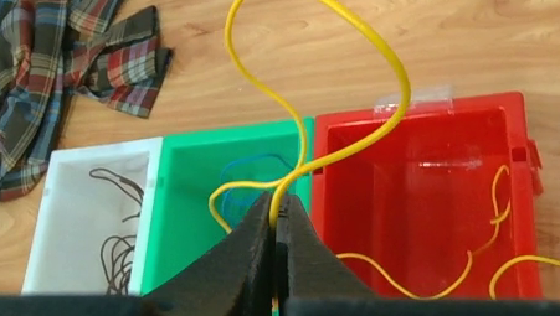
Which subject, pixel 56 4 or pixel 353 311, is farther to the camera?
pixel 56 4

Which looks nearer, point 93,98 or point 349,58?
point 349,58

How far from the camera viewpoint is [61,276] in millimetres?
434

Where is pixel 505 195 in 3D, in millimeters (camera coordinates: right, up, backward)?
(142, -23, -330)

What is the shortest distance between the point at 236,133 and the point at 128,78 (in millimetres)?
213

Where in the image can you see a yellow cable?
(325,5)

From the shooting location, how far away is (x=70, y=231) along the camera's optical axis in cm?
44.5

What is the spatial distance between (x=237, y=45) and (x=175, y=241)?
0.198m

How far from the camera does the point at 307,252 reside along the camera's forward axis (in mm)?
100

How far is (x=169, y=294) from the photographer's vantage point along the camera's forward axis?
8.2 cm

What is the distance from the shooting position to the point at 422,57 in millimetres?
388

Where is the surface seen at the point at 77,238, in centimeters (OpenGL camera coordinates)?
(-16.7, -6.6, -45.1)

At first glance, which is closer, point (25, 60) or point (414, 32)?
point (414, 32)

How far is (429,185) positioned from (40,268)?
0.978 ft

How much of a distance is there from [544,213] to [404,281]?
97mm

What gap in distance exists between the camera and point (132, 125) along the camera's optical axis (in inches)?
20.64

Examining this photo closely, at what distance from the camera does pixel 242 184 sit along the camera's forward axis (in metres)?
0.407

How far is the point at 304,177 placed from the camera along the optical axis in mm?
319

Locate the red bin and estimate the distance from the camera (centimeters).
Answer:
(426, 203), 35.4 centimeters
